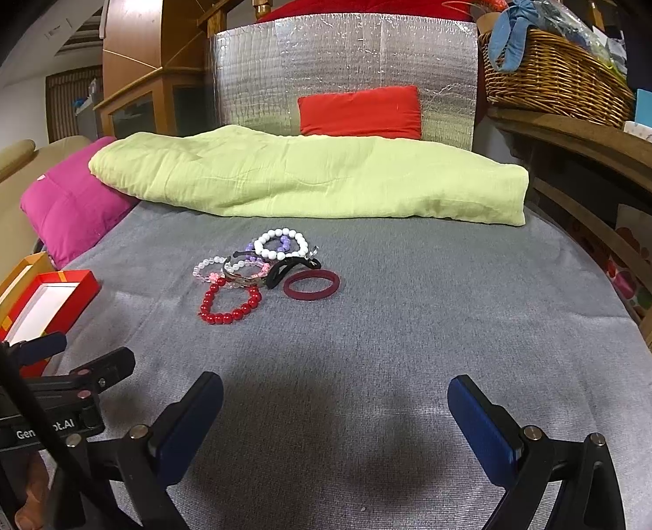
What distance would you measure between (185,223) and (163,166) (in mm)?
130

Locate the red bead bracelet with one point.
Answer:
[231,305]

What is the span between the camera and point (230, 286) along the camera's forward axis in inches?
10.58

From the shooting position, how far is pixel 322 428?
0.469ft

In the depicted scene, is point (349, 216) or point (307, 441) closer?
point (307, 441)

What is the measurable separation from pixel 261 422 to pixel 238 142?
58.5 cm

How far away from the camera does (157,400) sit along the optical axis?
0.16 meters

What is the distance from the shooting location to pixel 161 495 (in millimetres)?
36

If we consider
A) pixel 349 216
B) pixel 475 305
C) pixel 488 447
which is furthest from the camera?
pixel 349 216

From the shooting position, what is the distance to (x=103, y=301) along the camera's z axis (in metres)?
0.26

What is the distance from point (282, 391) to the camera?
6.59 inches

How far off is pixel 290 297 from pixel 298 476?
0.16m

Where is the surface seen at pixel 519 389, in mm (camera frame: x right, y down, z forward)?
(148, 90, 150)

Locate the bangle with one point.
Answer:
(311, 285)

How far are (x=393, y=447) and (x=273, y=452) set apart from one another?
72 mm

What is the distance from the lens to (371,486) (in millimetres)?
109

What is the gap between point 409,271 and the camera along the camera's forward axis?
0.28m

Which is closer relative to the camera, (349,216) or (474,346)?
(474,346)

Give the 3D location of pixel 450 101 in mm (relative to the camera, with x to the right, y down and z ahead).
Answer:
(412, -571, 730)
